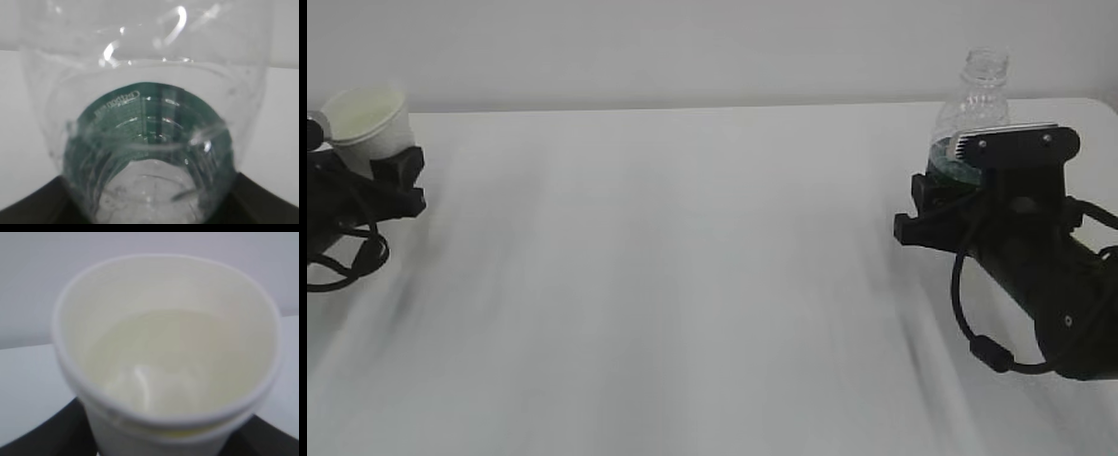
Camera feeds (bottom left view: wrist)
please estimate depth for the point at (198, 244)
Use centimetres. Digits only.
Answer:
27.5
How far from the camera would you say the point at (201, 251) is (centimetres)? Digits only.
Answer:
28.0
I need the actual distance from the point at (201, 251) to the point at (177, 247), not the on-screen one. Use centimetres. Digits only.
Answer:
3.1
Estimate how far the point at (0, 355) lies from the point at (198, 244) in the physical scene. Use centimetres. Digits only.
Answer:
27.8
Could you work out the distance between the point at (25, 266) and the point at (284, 424) (centimetres)? Digits only.
Answer:
30.5
From this vantage point, how far off is the point at (25, 266) (centimetres)? Digits only.
Answer:
26.6
